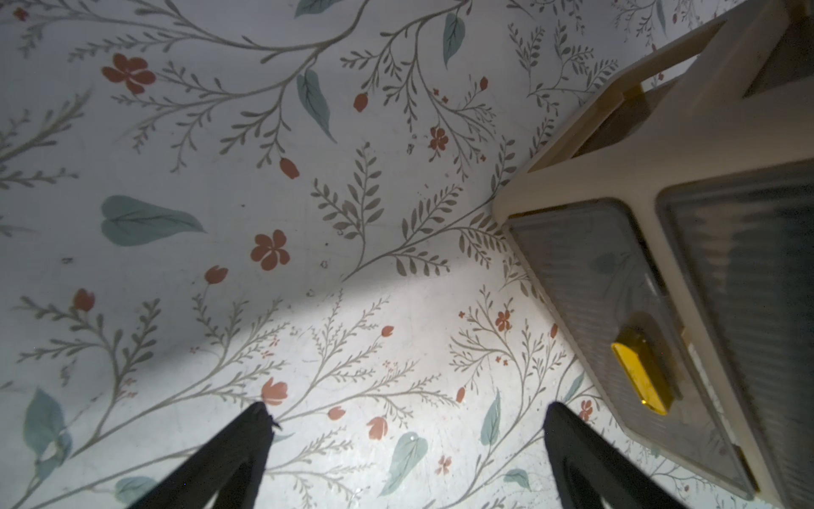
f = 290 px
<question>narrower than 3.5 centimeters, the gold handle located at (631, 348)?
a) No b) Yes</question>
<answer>b) Yes</answer>
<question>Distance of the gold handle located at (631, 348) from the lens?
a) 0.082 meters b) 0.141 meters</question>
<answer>b) 0.141 meters</answer>
